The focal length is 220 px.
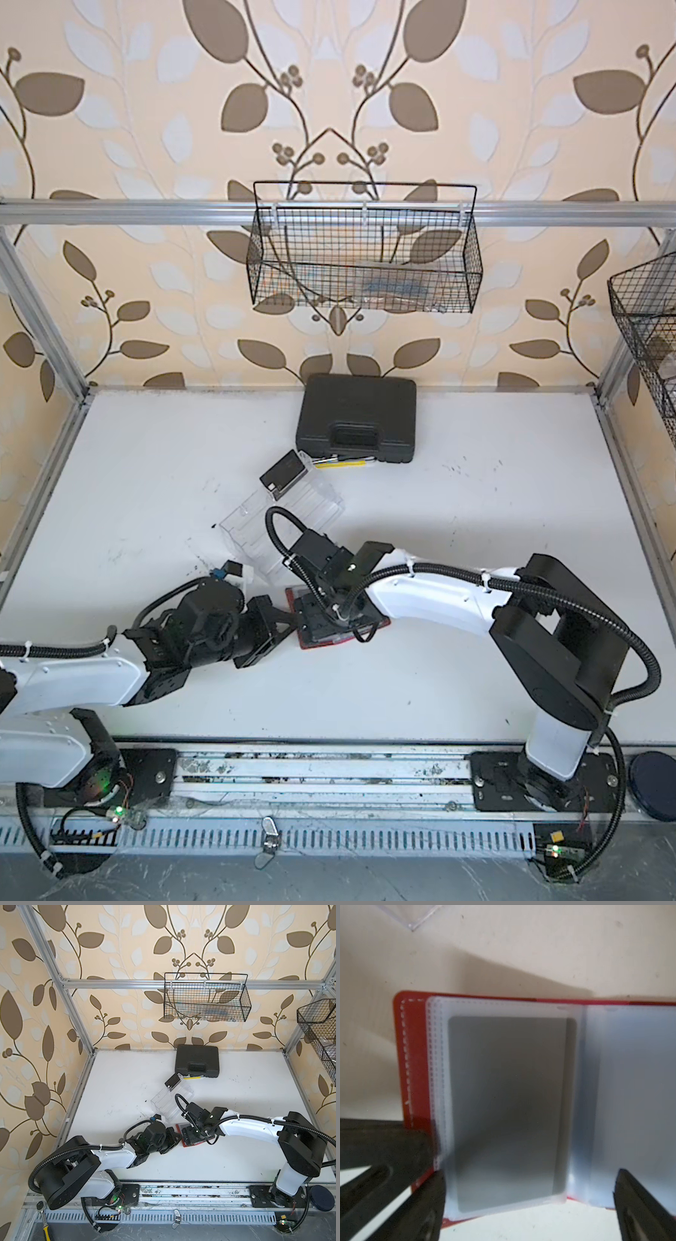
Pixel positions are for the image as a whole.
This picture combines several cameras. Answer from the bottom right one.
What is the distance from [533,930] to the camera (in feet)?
0.31

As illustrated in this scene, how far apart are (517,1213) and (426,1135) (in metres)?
0.08

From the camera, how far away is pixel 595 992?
0.316 feet

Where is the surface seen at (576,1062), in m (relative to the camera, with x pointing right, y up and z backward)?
(0.034, 0.005, -0.102)

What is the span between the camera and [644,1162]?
0.10m

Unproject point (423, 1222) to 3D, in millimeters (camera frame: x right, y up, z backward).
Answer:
(-32, -54, -90)

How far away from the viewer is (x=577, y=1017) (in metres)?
0.10

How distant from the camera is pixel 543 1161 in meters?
0.11

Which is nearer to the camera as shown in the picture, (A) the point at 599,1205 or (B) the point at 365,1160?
(B) the point at 365,1160

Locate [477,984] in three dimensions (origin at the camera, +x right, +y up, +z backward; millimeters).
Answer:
(-14, 41, -107)

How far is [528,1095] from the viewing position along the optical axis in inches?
3.95

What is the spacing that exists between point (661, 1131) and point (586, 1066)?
0.05 m

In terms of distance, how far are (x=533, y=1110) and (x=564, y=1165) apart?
3.5cm

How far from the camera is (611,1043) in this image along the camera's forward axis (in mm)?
96

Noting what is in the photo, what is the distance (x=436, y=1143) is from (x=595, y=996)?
9.6cm

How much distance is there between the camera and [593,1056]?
10.0 cm

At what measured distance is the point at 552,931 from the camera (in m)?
0.09

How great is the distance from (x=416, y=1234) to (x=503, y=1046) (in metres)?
0.07

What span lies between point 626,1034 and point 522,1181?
84 mm

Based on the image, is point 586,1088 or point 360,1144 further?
point 586,1088

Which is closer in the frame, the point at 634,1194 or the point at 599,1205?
the point at 634,1194
